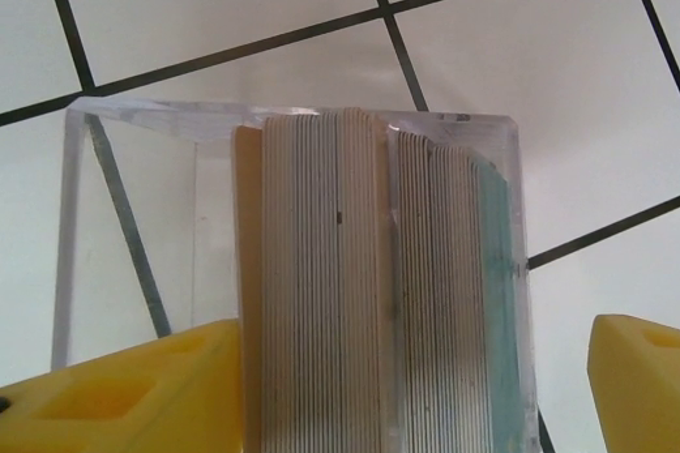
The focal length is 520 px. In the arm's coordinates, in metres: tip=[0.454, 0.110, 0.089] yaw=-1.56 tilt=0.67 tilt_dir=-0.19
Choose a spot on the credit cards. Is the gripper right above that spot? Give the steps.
Credit cards: at (341, 280)
Where the gripper would land: (423, 344)
Error right in the picture ≈ -0.015 m
Error up in the picture ≈ 0.012 m
Picture right, in the arm's axes = (cos(yaw), sin(yaw)) = (cos(-1.56), sin(-1.56)) = (0.011, -1.000)
Picture up, in the arm's axes = (-sin(yaw), cos(yaw)) = (1.000, 0.011)
Move = error right × picture right + error up × picture up = -0.015 × (0.011, -1.000) + 0.012 × (1.000, 0.011) = (0.012, 0.015) m
Goal = tip + move = (0.454, 0.110) + (0.012, 0.015) = (0.466, 0.125) m
Length of the move = √(0.012² + 0.015²) = 0.019 m
Lined up (within 0.02 m)? 0.019 < 0.02, so yes
